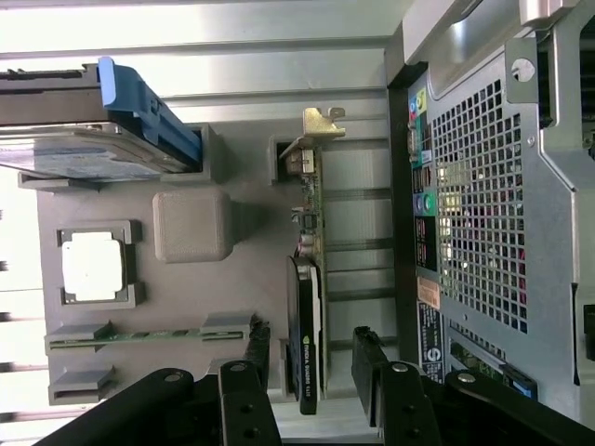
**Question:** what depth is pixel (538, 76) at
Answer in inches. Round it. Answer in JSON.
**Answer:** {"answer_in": 5}

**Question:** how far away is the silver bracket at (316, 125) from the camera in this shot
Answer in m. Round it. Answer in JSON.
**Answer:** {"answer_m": 0.16}

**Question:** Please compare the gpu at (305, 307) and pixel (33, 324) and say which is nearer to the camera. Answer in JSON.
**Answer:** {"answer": "gpu at (305, 307)"}

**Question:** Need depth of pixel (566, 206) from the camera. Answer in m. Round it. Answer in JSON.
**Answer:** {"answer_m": 0.12}

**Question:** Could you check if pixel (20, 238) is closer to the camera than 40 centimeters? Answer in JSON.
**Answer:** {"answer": true}

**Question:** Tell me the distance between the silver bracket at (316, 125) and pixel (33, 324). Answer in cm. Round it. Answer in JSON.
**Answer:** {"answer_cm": 28}

